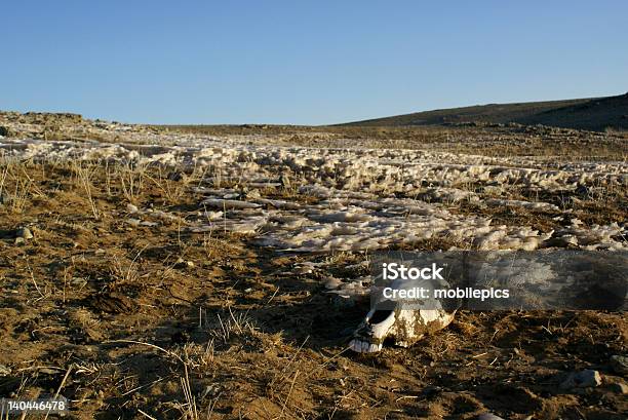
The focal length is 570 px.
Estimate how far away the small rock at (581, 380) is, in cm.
319.3
